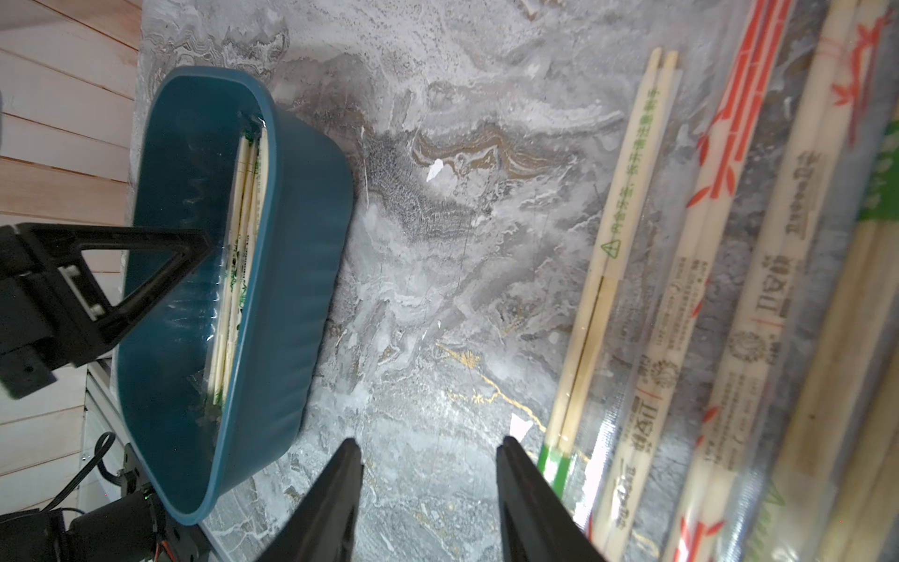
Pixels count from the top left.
> Which way to the shallow dark teal plastic tray at pixel (198, 463) from the tool tip, left or right?
Left
> Approach-axis distance from fingertips to the shallow dark teal plastic tray at pixel (198, 463), please. In centimetres, please.
About 7.8 centimetres
> How far up or down in the gripper frame must the TCP shift to be aligned with the shallow dark teal plastic tray at pixel (198, 463)? In centimetres, please.
Down 11.8 centimetres
